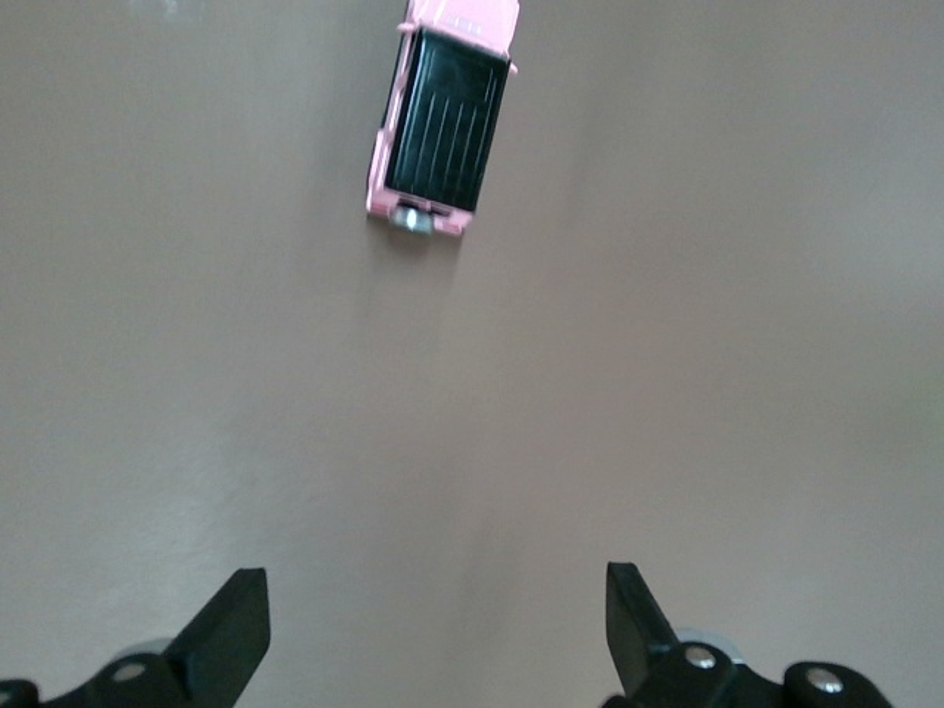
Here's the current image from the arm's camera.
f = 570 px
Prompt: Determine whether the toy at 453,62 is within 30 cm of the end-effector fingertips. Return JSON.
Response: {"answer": true}

